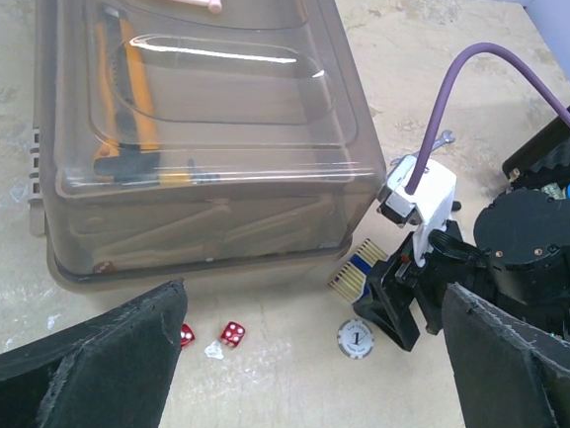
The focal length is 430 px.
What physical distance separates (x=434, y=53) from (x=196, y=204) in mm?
587

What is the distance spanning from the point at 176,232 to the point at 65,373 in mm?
185

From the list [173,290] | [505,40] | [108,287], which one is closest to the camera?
[173,290]

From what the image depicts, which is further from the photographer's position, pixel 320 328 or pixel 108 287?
pixel 320 328

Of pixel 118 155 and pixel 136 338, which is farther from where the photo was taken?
pixel 118 155

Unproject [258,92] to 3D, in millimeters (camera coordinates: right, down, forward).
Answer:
(-15, -74, 264)

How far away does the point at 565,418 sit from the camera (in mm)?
65

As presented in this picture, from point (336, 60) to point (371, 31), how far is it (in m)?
0.423

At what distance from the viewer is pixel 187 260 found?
0.301 meters

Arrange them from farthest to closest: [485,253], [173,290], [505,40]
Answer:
[505,40] > [485,253] > [173,290]

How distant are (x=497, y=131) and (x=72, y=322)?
61.8 centimetres

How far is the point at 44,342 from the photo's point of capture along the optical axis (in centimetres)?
9.8

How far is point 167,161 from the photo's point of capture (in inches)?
9.23

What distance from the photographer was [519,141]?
645 millimetres

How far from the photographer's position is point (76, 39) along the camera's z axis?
0.818ft

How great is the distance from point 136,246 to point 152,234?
1.3 centimetres

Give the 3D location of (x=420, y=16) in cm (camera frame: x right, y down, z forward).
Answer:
(23.5, -34.4, 71.7)

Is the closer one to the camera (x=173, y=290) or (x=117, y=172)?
(x=173, y=290)

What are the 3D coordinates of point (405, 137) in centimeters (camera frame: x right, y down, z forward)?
(16.8, -10.6, 57.8)

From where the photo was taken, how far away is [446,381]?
433 mm

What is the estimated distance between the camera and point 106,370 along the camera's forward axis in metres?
0.100

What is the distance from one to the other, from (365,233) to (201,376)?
231 millimetres

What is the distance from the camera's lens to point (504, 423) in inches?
3.52
